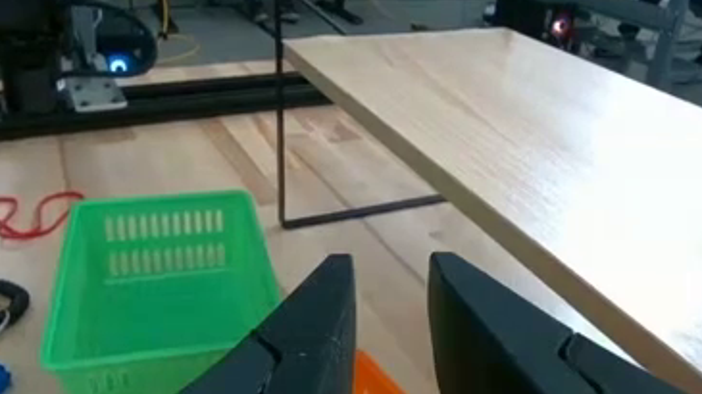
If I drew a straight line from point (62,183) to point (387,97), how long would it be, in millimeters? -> approximately 328mm
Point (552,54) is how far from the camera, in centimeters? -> approximately 45cm
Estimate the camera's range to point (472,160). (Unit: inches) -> approximately 11in
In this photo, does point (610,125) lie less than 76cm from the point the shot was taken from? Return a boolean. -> true
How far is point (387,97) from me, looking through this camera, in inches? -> approximately 14in
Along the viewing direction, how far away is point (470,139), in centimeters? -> approximately 30cm
